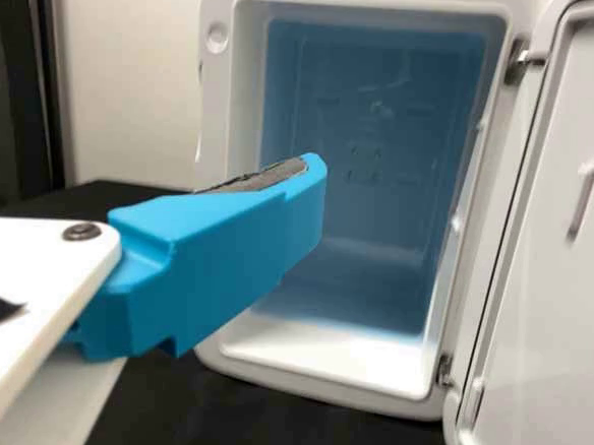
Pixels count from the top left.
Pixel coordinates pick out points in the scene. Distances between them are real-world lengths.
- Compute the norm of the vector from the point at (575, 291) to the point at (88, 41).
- 116.0 cm
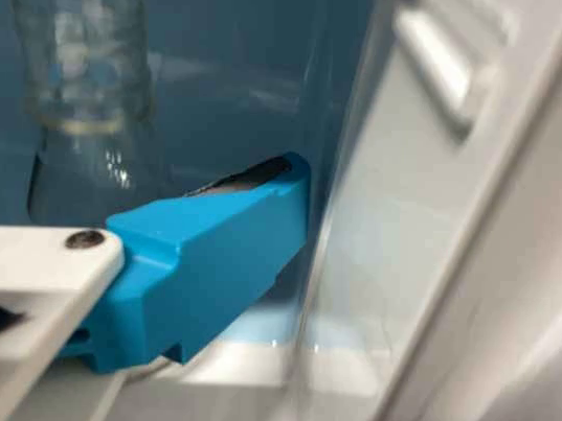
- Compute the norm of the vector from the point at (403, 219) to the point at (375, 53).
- 4.7 cm
